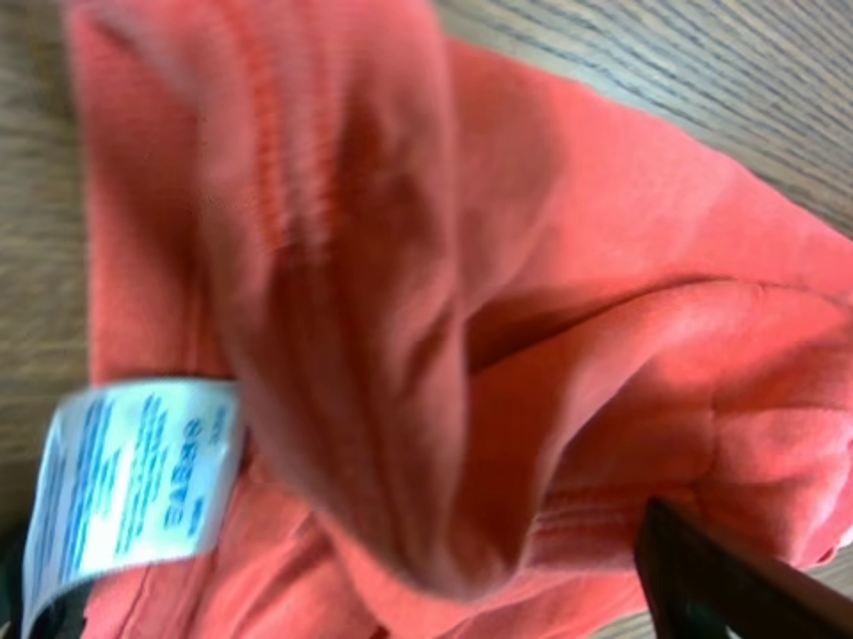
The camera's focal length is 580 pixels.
claw tip to the red cloth near (539, 327) distance ... 0.051 m
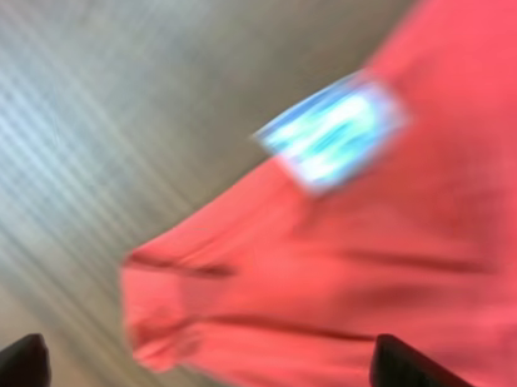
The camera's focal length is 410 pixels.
claw tip to the red cloth near (451, 254) distance ... 0.111 m
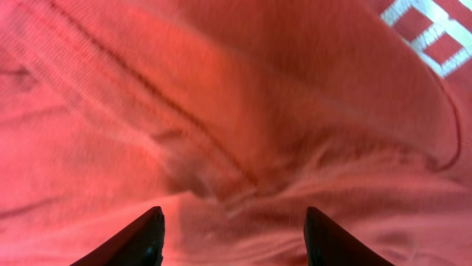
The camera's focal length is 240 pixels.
claw tip to the red cloth near (234, 111) distance ... 0.042 m
